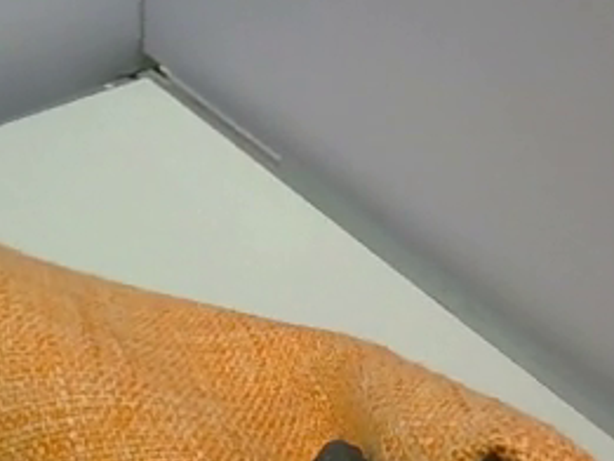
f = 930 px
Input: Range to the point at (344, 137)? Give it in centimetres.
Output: 83
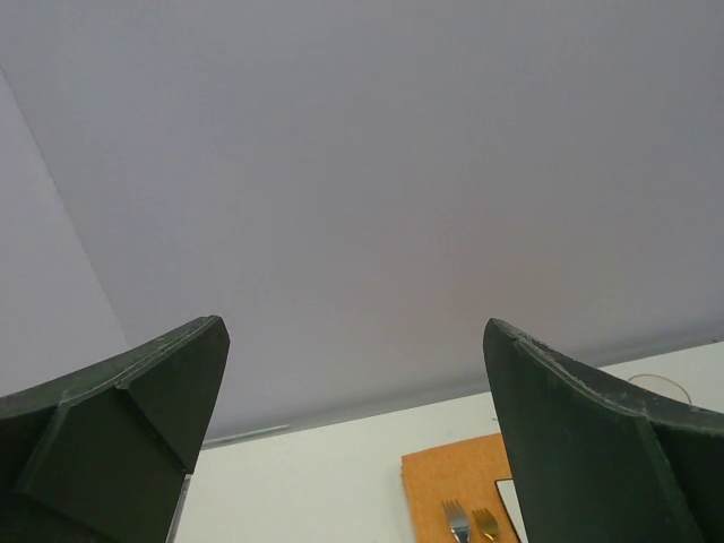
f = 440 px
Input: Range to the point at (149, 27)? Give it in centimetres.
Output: 54
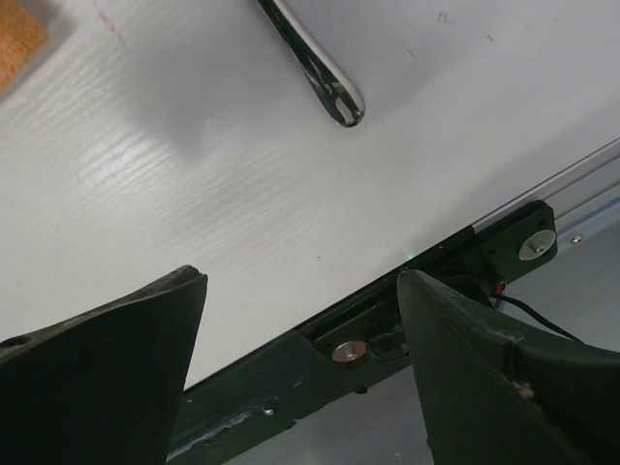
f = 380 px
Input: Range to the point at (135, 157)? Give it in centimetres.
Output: 17
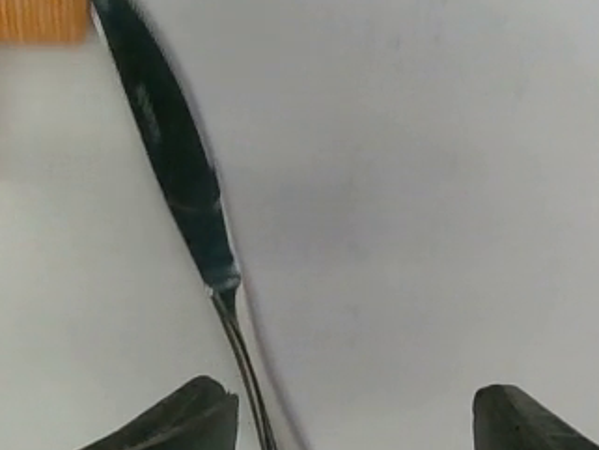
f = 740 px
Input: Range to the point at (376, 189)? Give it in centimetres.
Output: 23
